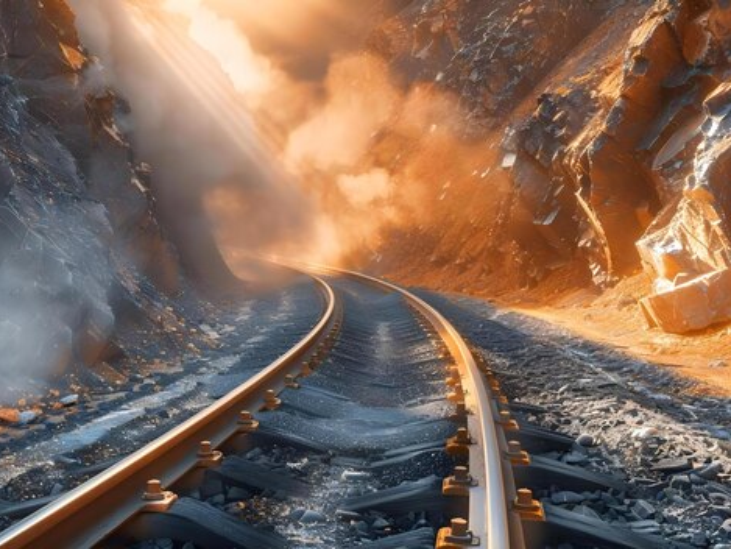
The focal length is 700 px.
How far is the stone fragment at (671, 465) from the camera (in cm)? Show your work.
Edge pixels: (650, 468), (692, 463)
Real span ≈ 24.4 cm
Span in the image = √((692 − 650)² + (468 − 463)²) = 42 px
Distance = focal length × real span / span in the image = 700 × 24.4 / 42 = 406.7 cm
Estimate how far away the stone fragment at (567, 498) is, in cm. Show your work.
Edge pixels: (549, 498), (584, 497)
Real span ≈ 17.9 cm
Span in the image = √((584 − 549)² + (498 − 497)²) = 35 px
Distance = focal length × real span / span in the image = 700 × 17.9 / 35 = 358.0 cm
